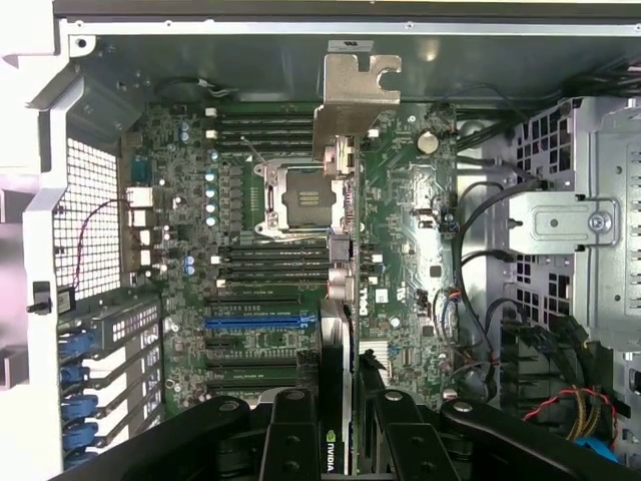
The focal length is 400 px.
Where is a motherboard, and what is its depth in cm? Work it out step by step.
Pixel: (236, 260)
Edge pixels: (143, 260), (449, 254)
Size in pixels = sqrt((449 - 143)**2 + (260 - 254)**2) = 306 px
True size ~ 28.7 cm
Depth = focal length * true size / size in pixels = 400 * 28.7 / 306 = 37.5 cm
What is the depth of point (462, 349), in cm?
38.2
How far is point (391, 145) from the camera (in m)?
0.38
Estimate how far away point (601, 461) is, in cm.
7.6
